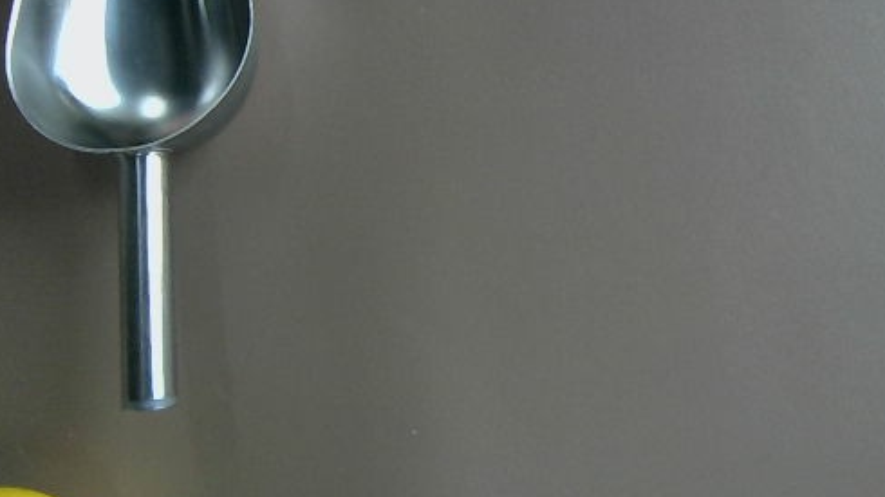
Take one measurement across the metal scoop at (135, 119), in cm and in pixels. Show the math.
Real size ≈ 7.5 cm
Endpoints: (26, 119), (226, 119)
Size in pixels = 226 - 26 = 200 px
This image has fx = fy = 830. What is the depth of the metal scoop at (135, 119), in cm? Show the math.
Distance = focal length · real size / size in pixels = 830 · 7.5 / 200 = 31.1 cm
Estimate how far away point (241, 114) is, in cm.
36.0
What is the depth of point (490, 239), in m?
0.355
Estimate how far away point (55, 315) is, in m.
0.358
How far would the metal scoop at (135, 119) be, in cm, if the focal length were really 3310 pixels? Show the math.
Distance = focal length · real size / size in pixels = 3310 · 7.5 / 200 = 124.1 cm
